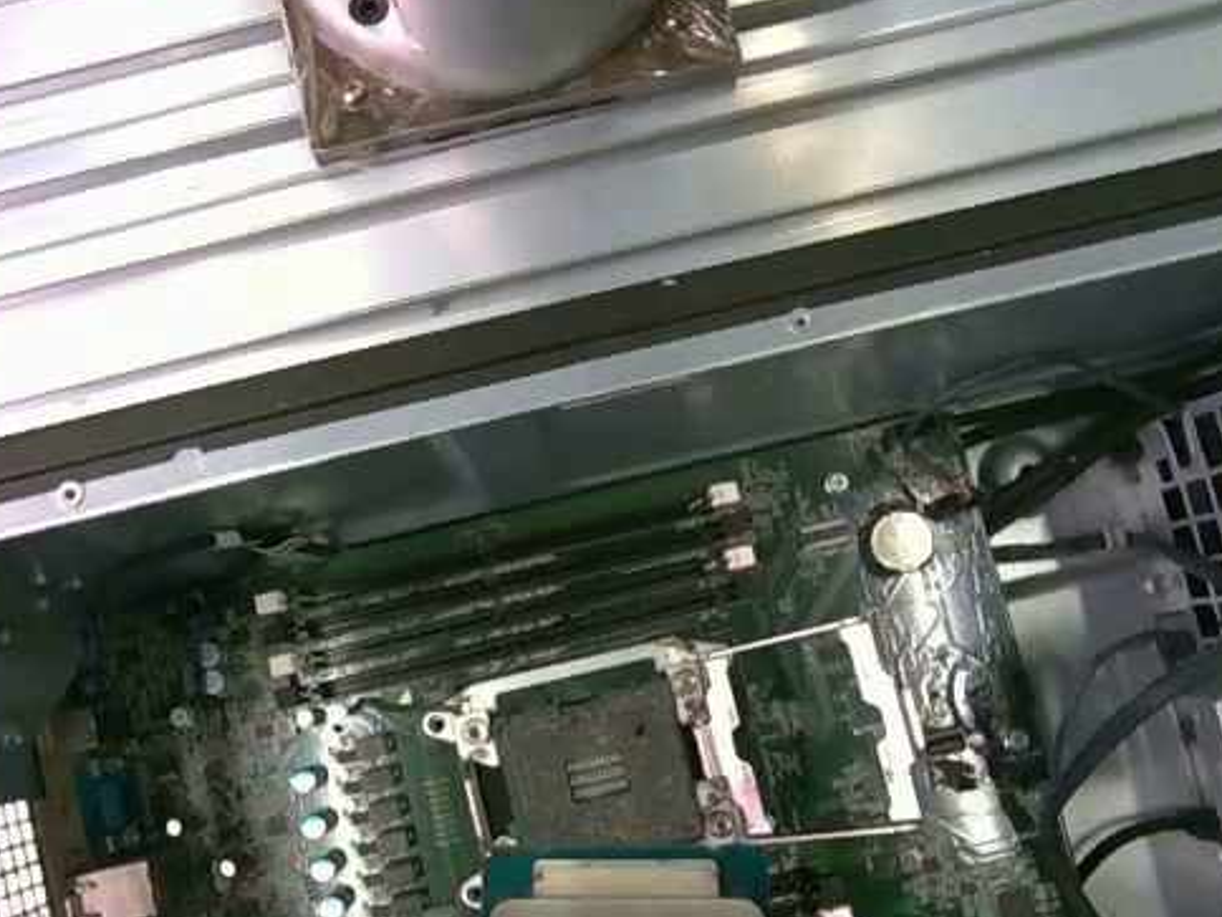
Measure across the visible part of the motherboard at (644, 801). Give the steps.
Real size: about 30.3 cm
Opposite edges: (71, 898), (1034, 736)
Size in pixels = sqrt((1034 - 71)^2 + (898 - 736)^2) = 977 px
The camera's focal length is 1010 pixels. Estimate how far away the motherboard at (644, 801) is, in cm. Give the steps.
Depth = focal length * real size / size in pixels = 1010 * 30.3 / 977 = 31.3 cm
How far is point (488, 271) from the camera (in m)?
0.36
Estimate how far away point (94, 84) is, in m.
0.37
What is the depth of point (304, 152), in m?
0.37
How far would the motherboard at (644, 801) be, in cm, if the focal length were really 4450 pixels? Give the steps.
Depth = focal length * real size / size in pixels = 4450 * 30.3 / 977 = 138.0 cm
